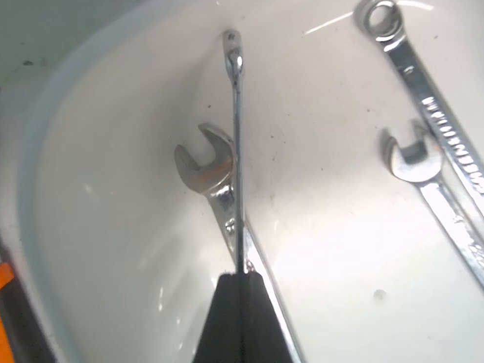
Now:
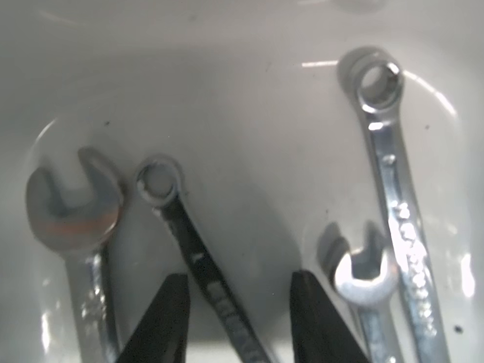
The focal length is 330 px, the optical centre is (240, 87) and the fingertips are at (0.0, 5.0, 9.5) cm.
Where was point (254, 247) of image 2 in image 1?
[329, 162]
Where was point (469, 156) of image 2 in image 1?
[475, 47]
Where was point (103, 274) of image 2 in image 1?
[232, 201]
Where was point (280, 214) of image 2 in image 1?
[341, 133]
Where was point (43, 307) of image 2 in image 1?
[200, 233]
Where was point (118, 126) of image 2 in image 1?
[216, 105]
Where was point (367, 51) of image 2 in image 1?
out of view
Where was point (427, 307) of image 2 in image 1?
[475, 171]
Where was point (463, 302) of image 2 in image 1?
out of view
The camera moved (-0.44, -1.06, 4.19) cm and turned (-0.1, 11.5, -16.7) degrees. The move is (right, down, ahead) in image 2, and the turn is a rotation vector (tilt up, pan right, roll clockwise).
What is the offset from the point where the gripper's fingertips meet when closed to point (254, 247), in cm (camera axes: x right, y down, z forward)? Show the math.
Same point in image 1: (329, 162)
Lens distortion: small
With the camera's turn undone = (329, 162) rotated by (0.1, -11.5, 16.7) degrees = (237, 172)
Disparity in y = 172 - 247 = -75 px
Pixels from centre = 172 - 87 = 85 px
Depth = (focal length * move down - pixels from centre * move ahead) / disparity = (330 * (-1.06) - 85 * 4.19) / (-75) = (-349.8 - 356.15) / (-75) = -705.95 / (-75) = 9.4 cm
Right of the camera ~ 0.4 cm
Down from the camera ~ 4.3 cm
Offset = (right, down, depth) - fingertips = (0.4, 4.3, 9.4) - (0.0, 5.0, 9.5) = (0.4, -0.7, -0.1) cm
Between the fingers? yes
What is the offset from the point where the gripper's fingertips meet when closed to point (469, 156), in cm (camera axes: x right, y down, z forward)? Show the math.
Same point in image 1: (475, 47)
Lens distortion: small
With the camera's turn undone = (475, 47) rotated by (0.1, -11.5, 16.7) degrees = (389, 104)
Disparity in x = 389 - 469 = -80 px
Pixels from centre = 389 - 240 = 149 px
Depth = (focal length * move right - pixels from centre * move ahead) / disparity = (330 * (-0.44) - 149 * 4.19) / (-80) = (-145.2 - 624.31) / (-80) = -769.51 / (-80) = 9.6 cm
Right of the camera = (x - centre x) * depth / focal length = (469 - 240) * 9.6 / 330 = 6.7 cm
Down from the camera = (y - centre y) * depth / focal length = (156 - 87) * 9.6 / 330 = 2.0 cm
Offset = (right, down, depth) - fingertips = (6.7, 2.0, 9.6) - (0.0, 5.0, 9.5) = (6.7, -3.0, 0.1) cm
Between the fingers? no
